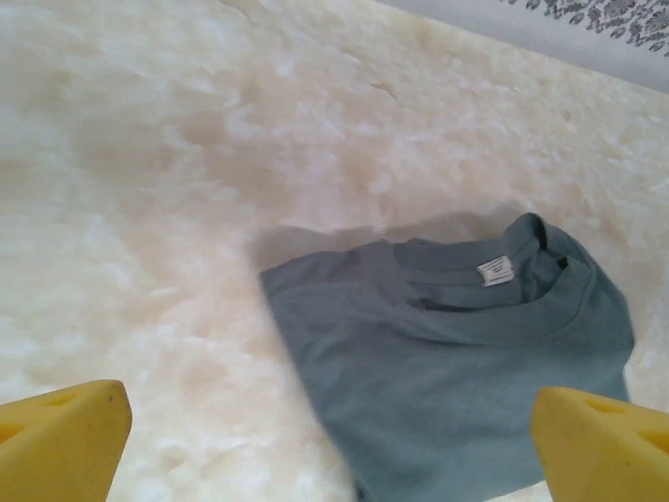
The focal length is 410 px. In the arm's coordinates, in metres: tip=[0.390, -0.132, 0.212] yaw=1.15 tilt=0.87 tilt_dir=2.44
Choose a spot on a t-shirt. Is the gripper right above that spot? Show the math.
T-shirt: pixel (425, 344)
Going straight down, the gripper lands at: (235, 408)
Offset right in the image ≈ 0.112 m
Offset up in the image ≈ 0.040 m
Image right, in the arm's axes = (cos(yaw), sin(yaw)) = (cos(1.15), sin(1.15)) = (0.408, 0.913)
Image up, in the arm's axes = (-sin(yaw), cos(yaw)) = (-0.913, 0.408)
Move = offset right × image right + offset up × image up = 0.112 × (0.408, 0.913) + 0.040 × (-0.913, 0.408) = (0.009, 0.119) m
Goal = tip + move = (0.390, -0.132) + (0.009, 0.119) = (0.399, -0.013) m
Length of the move = √(0.009² + 0.119²) = 0.119 m
Lined up (within 0.02 m)? 0.119 ≥ 0.02, so no
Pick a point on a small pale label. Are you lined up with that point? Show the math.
Small pale label: pixel (498, 271)
Going straight down, the gripper lands at: (235, 408)
Offset right in the image ≈ 0.172 m
Offset up in the image ≈ 0.095 m
Image right, in the arm's axes = (cos(yaw), sin(yaw)) = (cos(1.15), sin(1.15)) = (0.408, 0.913)
Image up, in the arm's axes = (-sin(yaw), cos(yaw)) = (-0.913, 0.408)
Move = offset right × image right + offset up × image up = 0.172 × (0.408, 0.913) + 0.095 × (-0.913, 0.408) = (-0.017, 0.196) m
Goal = tip + move = (0.390, -0.132) + (-0.017, 0.196) = (0.373, 0.064) m
Length of the move = √((-0.017)² + 0.196²) = 0.197 m
Lined up (within 0.02 m)? 0.197 ≥ 0.02, so no
